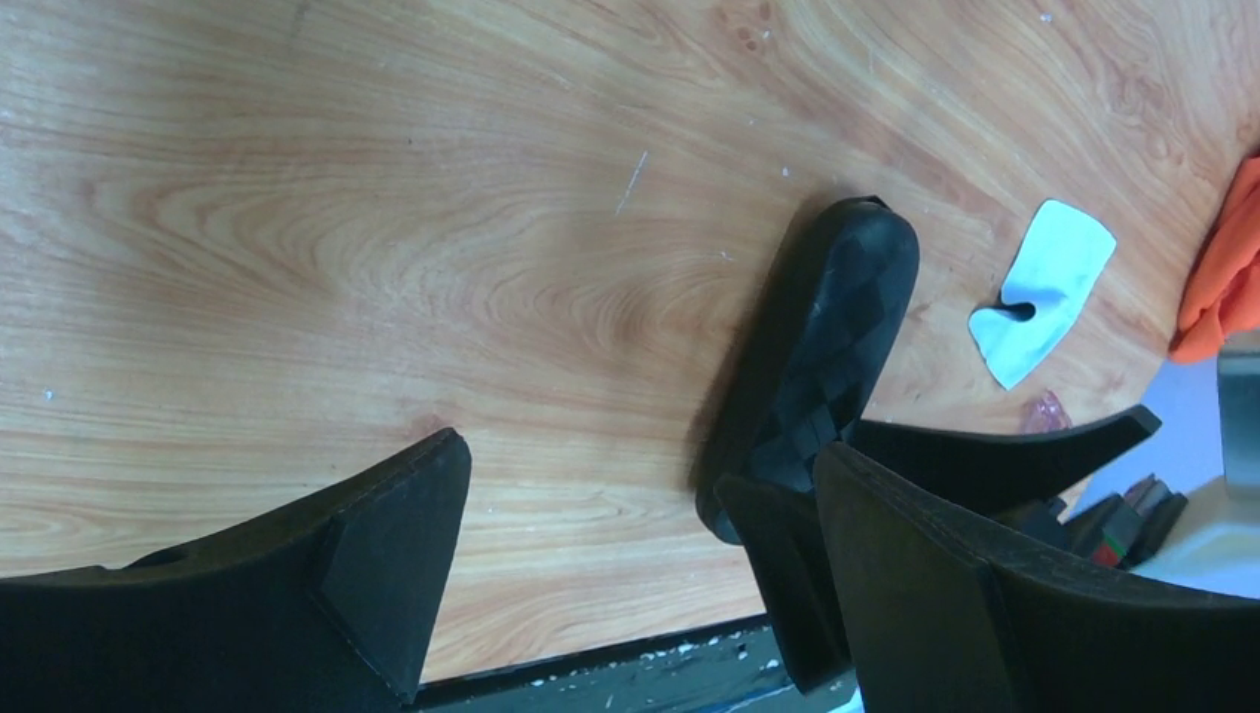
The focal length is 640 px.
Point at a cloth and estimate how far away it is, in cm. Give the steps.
Location: (1021, 327)
Edges: (990, 370), (1088, 216)
Size in the image = √((1088 - 990)² + (370 - 216)²) = 183 px
Physical size ≈ 11.7 cm
Depth = focal length × physical size / size in the image = 640 × 11.7 / 183 = 40.9 cm
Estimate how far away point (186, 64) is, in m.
0.14
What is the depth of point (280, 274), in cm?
16.5
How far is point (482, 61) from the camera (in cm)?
17.0
